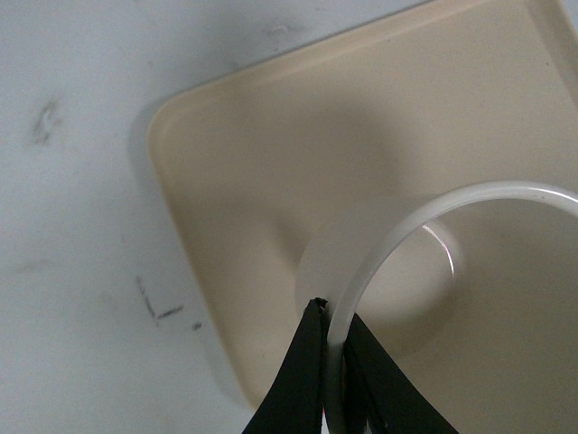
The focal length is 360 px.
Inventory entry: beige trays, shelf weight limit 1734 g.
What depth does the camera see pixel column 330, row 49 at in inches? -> 9.9in
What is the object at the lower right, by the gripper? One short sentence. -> It is a white, round, open-topped container that looks like a cup.
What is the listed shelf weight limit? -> 1734 g
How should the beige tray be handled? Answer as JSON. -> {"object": "beige tray", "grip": "hold by the raised rim", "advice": "keep it level and clear it before lifting"}
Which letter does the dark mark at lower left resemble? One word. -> L
